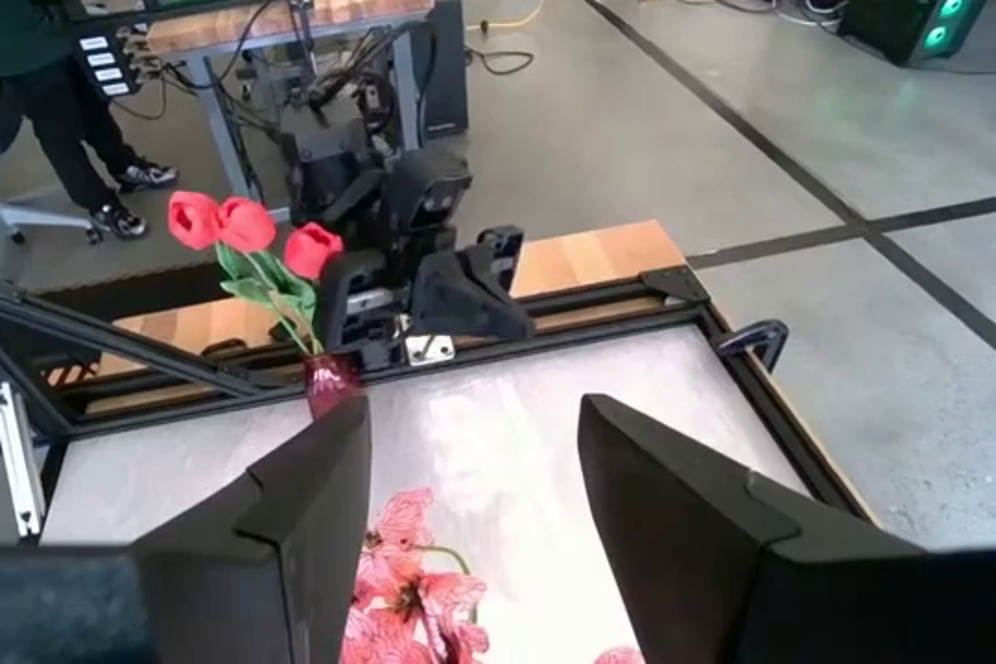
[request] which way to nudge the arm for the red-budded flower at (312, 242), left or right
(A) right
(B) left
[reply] B
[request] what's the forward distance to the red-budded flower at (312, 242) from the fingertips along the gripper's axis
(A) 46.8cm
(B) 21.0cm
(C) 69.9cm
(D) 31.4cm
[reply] D
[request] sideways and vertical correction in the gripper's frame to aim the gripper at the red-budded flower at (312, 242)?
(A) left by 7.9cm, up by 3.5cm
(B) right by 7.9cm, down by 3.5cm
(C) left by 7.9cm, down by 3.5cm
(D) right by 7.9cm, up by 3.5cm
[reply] C
